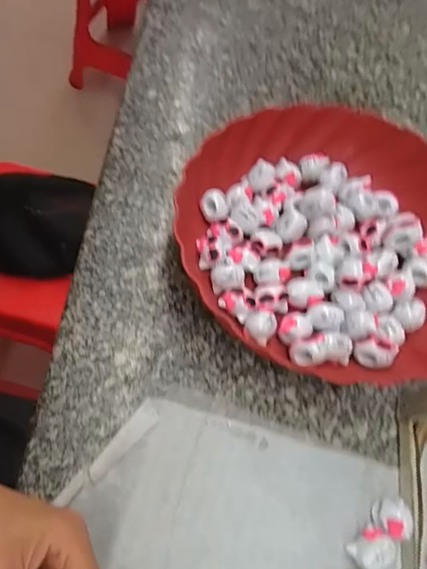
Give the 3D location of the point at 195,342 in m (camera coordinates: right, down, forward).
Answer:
(-0.019, 0.050, 0.326)

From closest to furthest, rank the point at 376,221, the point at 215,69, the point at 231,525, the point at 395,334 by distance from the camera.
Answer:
the point at 231,525
the point at 395,334
the point at 376,221
the point at 215,69

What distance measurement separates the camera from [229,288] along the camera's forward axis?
338 millimetres

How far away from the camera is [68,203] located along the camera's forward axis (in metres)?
0.581

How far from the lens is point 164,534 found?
0.808 feet

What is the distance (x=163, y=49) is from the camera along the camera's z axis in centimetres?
50.2

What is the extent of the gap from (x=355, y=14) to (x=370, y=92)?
127 mm

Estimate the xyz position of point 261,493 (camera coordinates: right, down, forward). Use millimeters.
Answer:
(30, 146, 279)

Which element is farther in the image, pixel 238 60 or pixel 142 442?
pixel 238 60

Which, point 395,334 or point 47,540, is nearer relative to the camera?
point 47,540

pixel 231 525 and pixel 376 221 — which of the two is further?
pixel 376 221

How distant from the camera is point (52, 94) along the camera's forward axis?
1.766 meters

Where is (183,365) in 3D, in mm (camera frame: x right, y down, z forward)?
(-27, 66, 313)

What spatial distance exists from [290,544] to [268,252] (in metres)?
0.218

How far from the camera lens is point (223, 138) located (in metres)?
0.378

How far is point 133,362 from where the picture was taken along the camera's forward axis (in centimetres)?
30.4

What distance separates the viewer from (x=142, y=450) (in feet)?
0.876

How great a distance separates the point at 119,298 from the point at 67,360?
6.8 centimetres

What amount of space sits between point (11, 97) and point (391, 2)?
1.676 metres

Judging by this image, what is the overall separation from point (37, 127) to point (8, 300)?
62.01 inches

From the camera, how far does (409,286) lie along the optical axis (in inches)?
14.79

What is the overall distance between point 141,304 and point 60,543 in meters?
0.194

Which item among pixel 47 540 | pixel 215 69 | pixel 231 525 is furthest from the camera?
pixel 215 69
